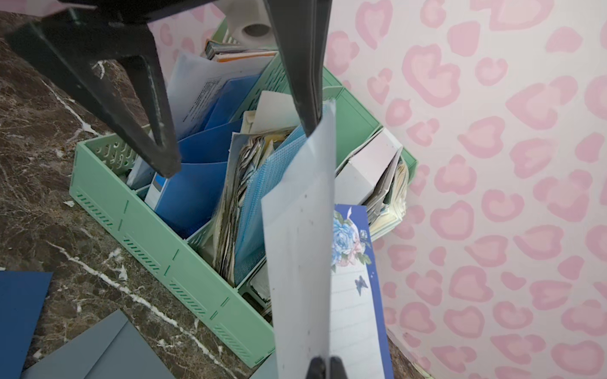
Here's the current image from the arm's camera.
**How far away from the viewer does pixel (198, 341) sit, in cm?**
Around 37.2 centimetres.

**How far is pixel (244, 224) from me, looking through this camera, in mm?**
Around 318 millimetres.

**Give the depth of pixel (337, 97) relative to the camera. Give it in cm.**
Around 46.7 centimetres.

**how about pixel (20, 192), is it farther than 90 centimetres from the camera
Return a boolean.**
False

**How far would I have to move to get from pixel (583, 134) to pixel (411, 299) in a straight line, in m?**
Around 0.380 metres.

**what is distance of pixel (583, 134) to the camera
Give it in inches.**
Around 15.3 inches.

